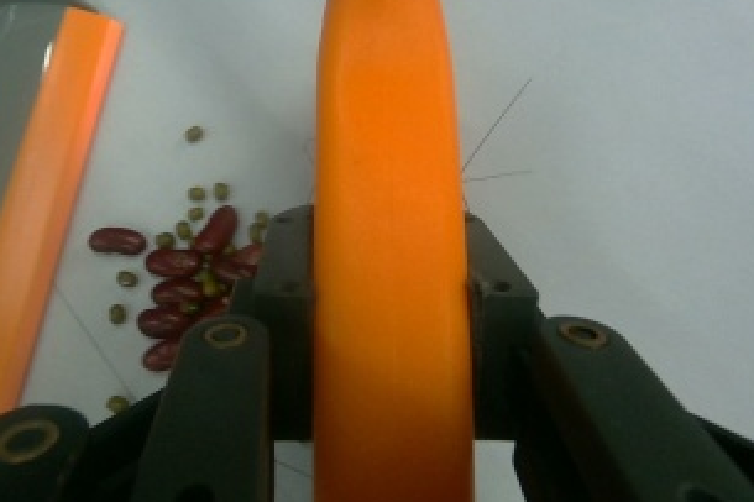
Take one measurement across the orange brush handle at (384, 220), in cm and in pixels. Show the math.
Real size ≈ 2.3 cm
Opposite edges: (315, 220), (463, 220)
Size in the image = 463 - 315 = 148 px
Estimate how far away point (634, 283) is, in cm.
15.0
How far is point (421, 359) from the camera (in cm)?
7.5
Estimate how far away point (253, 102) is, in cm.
16.6
